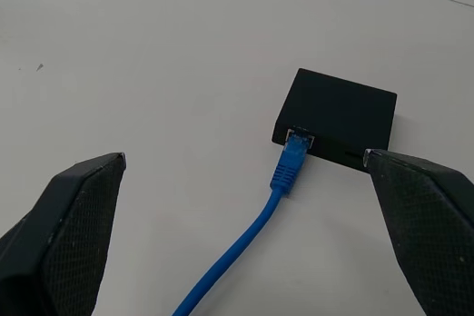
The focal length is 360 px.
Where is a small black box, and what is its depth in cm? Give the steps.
Position in the image: (348, 116)
Edge pixels: (283, 105), (389, 135)
Size in the image = √((389 - 283)² + (135 - 105)²) = 110 px
True size ≈ 5.1 cm
Distance = focal length · true size / size in the image = 360 · 5.1 / 110 = 16.7 cm
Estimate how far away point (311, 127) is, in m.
0.17
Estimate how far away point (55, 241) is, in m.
0.06
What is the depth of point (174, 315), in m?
0.11
